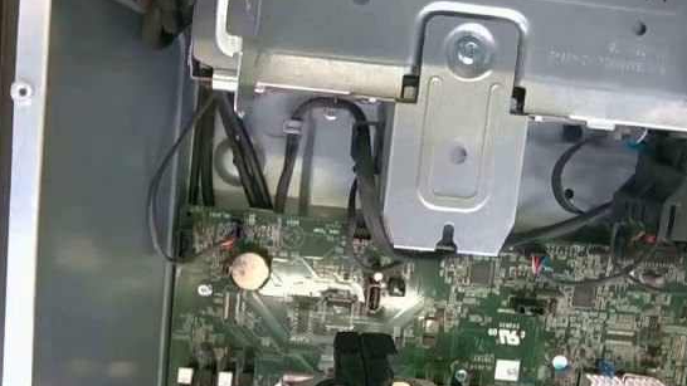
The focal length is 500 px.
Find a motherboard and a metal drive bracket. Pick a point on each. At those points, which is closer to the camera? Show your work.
Motherboard: pixel (472, 319), depth ≈ 27.2 cm
Metal drive bracket: pixel (454, 155), depth ≈ 18.0 cm
Depths: 18.0 < 27.2
Answer: metal drive bracket
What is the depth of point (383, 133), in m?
0.19
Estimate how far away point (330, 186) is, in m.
0.28
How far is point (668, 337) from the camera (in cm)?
27.6
